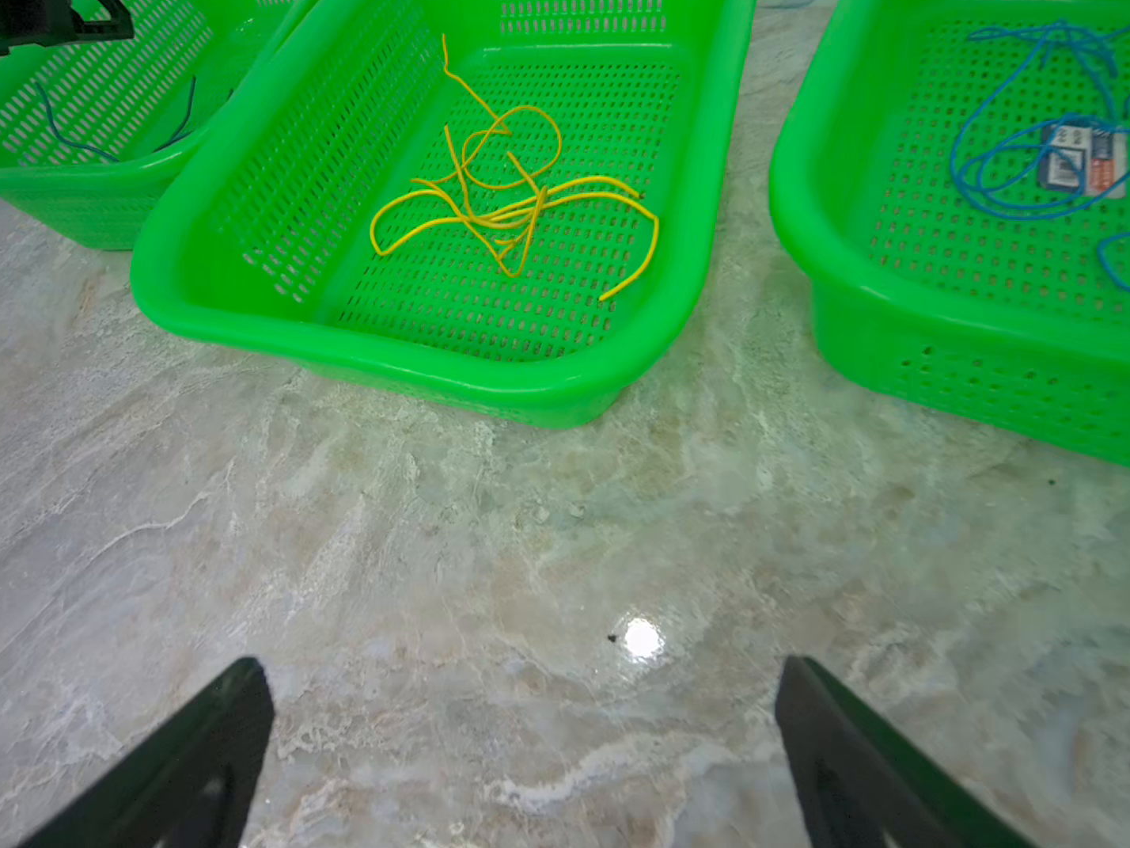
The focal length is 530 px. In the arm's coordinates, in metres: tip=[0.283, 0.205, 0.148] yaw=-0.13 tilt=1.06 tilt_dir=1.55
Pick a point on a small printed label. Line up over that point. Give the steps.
Small printed label: pixel (1090, 151)
Where the gripper would land: (599, 727)
Offset right in the picture ≈ 0.288 m
Offset up in the picture ≈ 0.257 m
Picture right, in the arm's axes = (cos(yaw), sin(yaw)) = (cos(-0.13), sin(-0.13)) = (0.992, -0.130)
Picture up, in the arm's axes = (-sin(yaw), cos(yaw)) = (0.130, 0.992)
Move = offset right × picture right + offset up × picture up = 0.288 × (0.992, -0.130) + 0.257 × (0.130, 0.992) = (0.319, 0.218) m
Target = tip + move = (0.283, 0.205) + (0.319, 0.218) = (0.602, 0.423) m
Distance to move = √(0.319² + 0.218²) = 0.386 m
Lined up already (within 0.02 m)? 0.386 ≥ 0.02, so no
